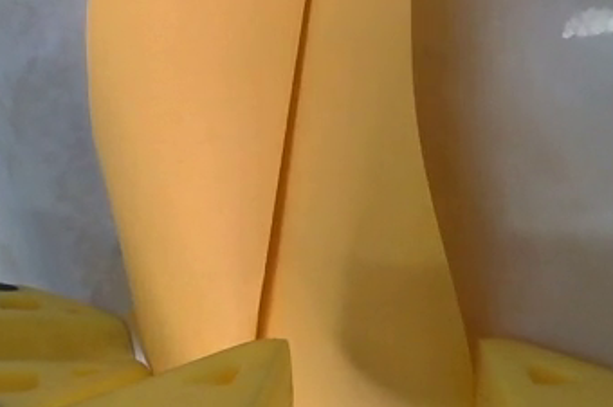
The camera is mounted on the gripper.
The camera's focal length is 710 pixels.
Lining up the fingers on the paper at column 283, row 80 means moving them 1.4 centimetres left and 3.3 centimetres up.
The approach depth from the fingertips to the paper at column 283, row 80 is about 2.0 centimetres.
